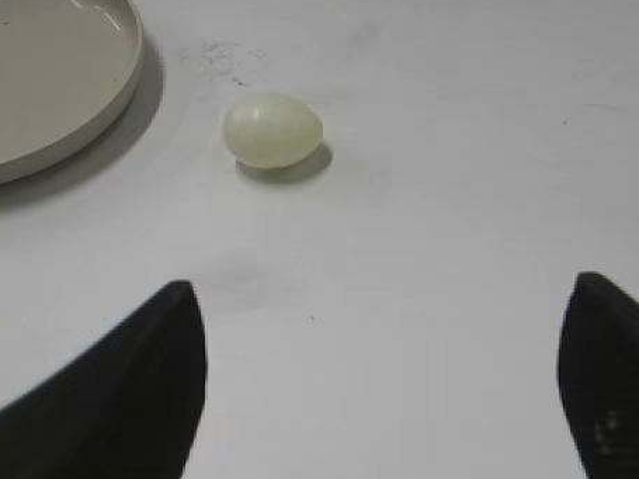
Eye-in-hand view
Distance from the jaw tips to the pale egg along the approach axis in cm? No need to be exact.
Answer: 26cm.
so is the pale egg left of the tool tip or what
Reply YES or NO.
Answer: YES
